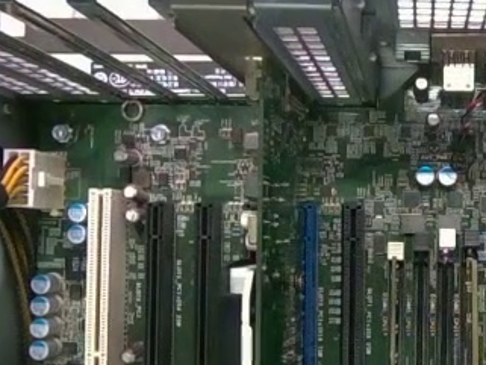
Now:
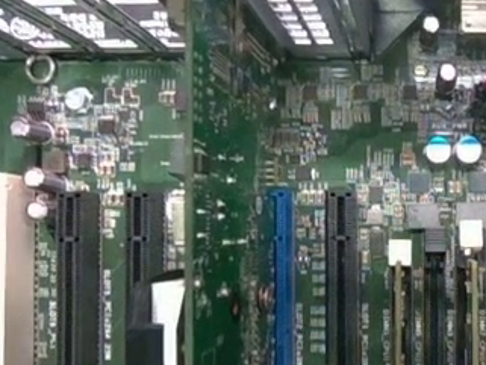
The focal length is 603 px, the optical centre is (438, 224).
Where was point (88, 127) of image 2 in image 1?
[167, 154]
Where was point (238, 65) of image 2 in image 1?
[287, 120]
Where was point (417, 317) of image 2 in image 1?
[407, 298]
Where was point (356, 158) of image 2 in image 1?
[364, 180]
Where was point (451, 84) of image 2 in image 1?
[436, 127]
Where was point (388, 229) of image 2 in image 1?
[387, 233]
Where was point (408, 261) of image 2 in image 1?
[401, 257]
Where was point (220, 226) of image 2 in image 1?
[275, 231]
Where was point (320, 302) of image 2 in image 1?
[336, 286]
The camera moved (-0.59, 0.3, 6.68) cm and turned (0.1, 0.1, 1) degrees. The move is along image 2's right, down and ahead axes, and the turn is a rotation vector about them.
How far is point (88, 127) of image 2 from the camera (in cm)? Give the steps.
Match in image 1: (167, 154)
Lens distortion: small
Corrected for the turn = (167, 154) rotated by (-0.1, -0.1, -1) degrees = (165, 160)
Disparity in x = 165 - 88 = 77 px
Pixels from centre = 165 - 438 = -273 px
Depth = (focal length * move right - pixels from centre * move ahead) / disparity = (603 * (-0.59) - (-273) * 6.68) / 77 = (-355.77 - (-1823.64)) / 77 = 1467.87 / 77 = 19.1 cm
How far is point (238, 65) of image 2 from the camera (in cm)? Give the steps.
Match in image 1: (287, 120)
Lens distortion: small
Corrected for the turn = (287, 120) rotated by (-0.1, -0.1, -1) degrees = (284, 124)
Disparity in y = 124 - 65 = 59 px
Pixels from centre = 124 - 224 = -100 px
Depth = (focal length * move down - pixels from centre * move ahead) / disparity = (603 * 0.3 - (-100) * 6.68) / 59 = (180.9 - (-668)) / 59 = 848.9 / 59 = 14.4 cm
